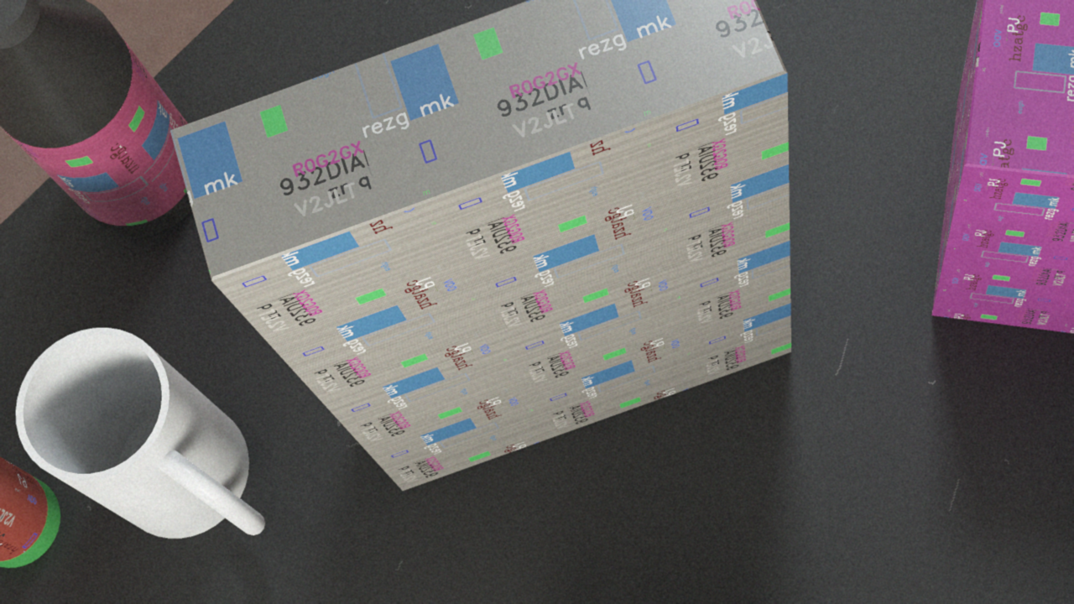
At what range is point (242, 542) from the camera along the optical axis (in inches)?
31.81

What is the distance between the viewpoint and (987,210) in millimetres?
674

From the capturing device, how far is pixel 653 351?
2.421ft

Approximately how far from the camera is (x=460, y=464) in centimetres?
79.6

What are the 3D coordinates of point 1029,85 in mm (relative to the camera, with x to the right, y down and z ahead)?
(181, -79, 647)

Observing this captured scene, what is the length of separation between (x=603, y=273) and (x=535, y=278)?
0.098 ft

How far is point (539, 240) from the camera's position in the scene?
0.595 meters

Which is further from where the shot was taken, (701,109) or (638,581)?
(638,581)

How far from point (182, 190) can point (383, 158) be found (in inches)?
12.87

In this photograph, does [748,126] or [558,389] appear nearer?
[748,126]

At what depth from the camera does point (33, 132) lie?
2.474ft

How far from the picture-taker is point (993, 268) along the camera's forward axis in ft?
2.393

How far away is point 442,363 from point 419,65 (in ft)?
0.497

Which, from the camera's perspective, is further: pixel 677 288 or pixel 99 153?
pixel 99 153

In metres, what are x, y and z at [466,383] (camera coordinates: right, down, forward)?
(-0.028, 0.032, 0.701)

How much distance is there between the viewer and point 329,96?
55.8 centimetres

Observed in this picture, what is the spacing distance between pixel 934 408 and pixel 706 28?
298mm
